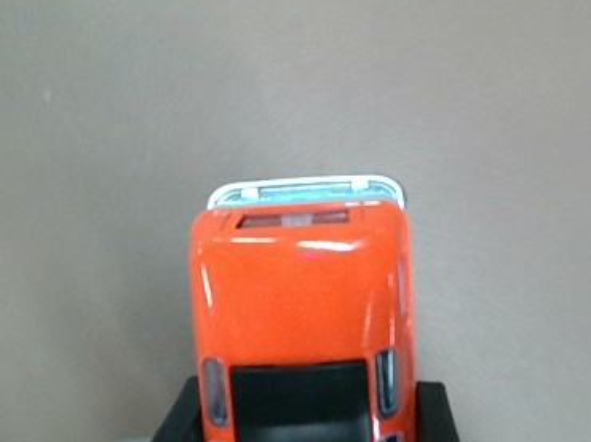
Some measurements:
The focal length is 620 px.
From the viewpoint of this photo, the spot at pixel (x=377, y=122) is 24.0 cm away.
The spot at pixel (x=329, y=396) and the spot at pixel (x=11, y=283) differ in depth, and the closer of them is the spot at pixel (x=329, y=396).
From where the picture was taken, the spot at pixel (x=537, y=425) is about 22.4 cm away.
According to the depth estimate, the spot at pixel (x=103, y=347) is 23.6 cm from the camera.
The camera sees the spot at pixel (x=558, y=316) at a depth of 22.8 cm.
